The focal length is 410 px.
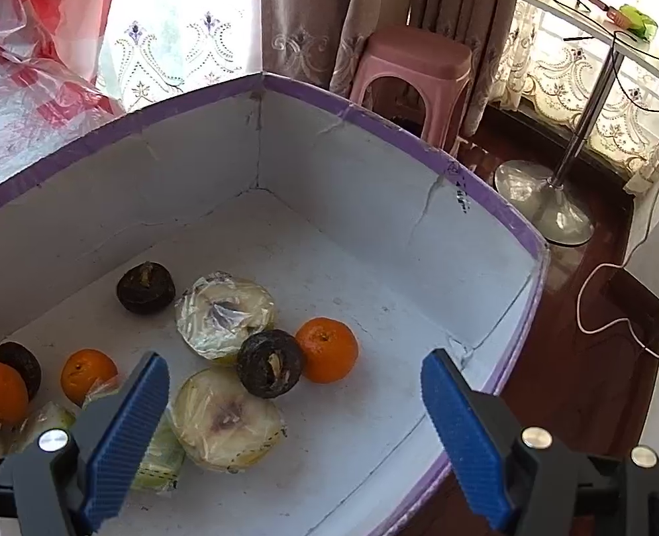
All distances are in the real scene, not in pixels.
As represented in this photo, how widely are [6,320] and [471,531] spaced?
0.884 m

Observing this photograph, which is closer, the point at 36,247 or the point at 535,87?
the point at 36,247

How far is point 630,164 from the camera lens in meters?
1.271

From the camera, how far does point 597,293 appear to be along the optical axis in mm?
1103

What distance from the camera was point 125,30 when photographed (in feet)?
2.666

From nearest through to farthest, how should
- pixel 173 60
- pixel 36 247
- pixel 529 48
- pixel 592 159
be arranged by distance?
pixel 36 247 → pixel 173 60 → pixel 529 48 → pixel 592 159

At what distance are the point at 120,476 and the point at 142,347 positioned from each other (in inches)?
7.76

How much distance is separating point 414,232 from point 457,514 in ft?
2.415

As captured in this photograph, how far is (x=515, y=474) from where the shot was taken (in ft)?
0.226

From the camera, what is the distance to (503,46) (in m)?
1.137

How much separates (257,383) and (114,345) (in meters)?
0.114

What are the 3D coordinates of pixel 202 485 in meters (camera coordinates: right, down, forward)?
(-0.071, 0.127, 0.204)

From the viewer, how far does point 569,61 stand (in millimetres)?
1227

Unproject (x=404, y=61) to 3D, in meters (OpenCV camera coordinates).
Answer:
(0.198, -0.519, 0.931)

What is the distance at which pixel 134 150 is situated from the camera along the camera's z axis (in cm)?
24.5

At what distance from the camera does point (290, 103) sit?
0.282 metres

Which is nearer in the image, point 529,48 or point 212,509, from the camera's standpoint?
point 212,509

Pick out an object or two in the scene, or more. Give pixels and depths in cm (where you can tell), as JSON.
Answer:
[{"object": "pink stool", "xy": [414, 72], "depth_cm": 93.4}, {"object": "small glass table", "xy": [616, 45]}]
